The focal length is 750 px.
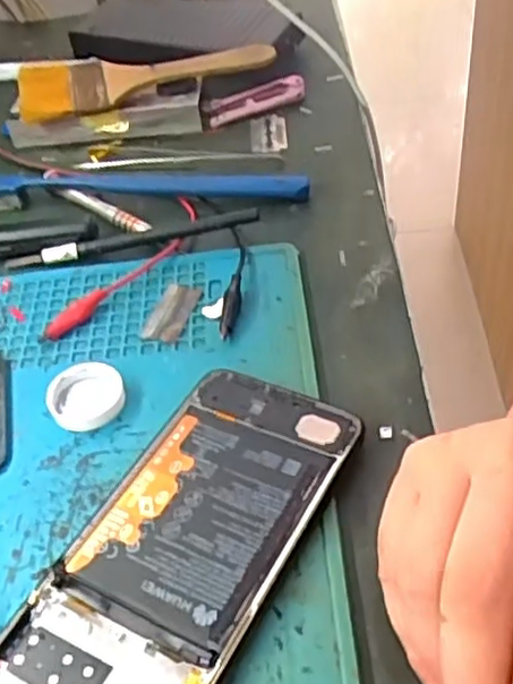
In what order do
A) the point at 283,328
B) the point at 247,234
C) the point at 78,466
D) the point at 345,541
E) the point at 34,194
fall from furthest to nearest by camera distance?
the point at 34,194 > the point at 247,234 > the point at 283,328 > the point at 78,466 > the point at 345,541

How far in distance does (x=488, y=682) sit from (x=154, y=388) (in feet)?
0.617

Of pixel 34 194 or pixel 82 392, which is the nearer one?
pixel 82 392

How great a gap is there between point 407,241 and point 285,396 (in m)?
1.302

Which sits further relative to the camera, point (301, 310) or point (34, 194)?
point (34, 194)

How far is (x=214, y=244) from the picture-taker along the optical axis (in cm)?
39.6

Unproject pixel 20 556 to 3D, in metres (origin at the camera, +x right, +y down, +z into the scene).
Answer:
(-0.086, 0.079, 0.275)

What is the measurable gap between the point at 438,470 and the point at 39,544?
0.490 ft

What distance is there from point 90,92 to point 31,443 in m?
0.251

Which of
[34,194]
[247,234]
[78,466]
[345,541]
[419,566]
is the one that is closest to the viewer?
[419,566]

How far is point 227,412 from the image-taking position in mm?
303

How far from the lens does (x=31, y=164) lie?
47.7cm

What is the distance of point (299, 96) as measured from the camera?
19.52 inches

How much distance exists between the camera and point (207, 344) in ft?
1.125

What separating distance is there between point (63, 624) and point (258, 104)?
352 mm

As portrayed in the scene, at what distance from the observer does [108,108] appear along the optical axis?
469 millimetres

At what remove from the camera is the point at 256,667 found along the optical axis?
0.775 feet

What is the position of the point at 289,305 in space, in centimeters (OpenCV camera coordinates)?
(1.6, -1.7, 35.6)

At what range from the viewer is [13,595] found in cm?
26.5

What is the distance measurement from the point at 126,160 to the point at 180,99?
0.056 metres

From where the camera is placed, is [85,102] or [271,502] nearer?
[271,502]

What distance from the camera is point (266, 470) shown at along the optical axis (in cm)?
28.1

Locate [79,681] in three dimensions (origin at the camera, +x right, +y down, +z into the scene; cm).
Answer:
(-5.6, 10.8, 23.7)
